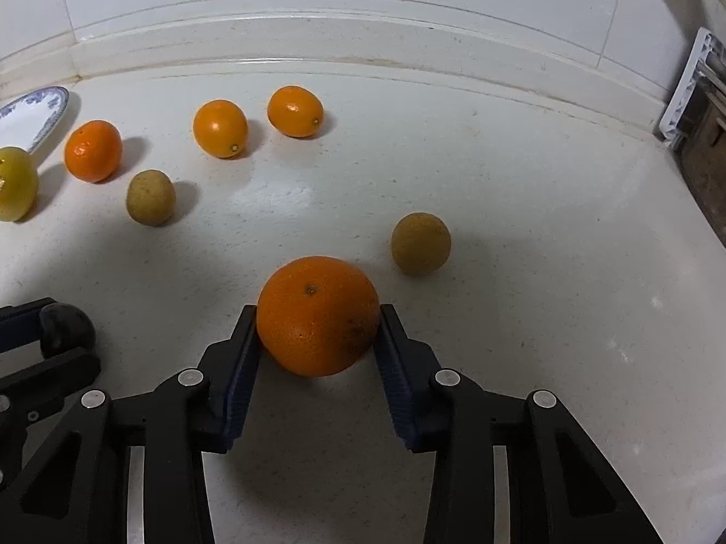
The real width of the large orange near [317, 306] is roughly 38 mm.
Of the yellow fruit near [152, 193] and the large orange near [317, 306], the camera is farther from the yellow fruit.
Measured point to point, the blue-patterned white plate near [39, 113] and the large orange near [317, 306] are 350 mm apart.
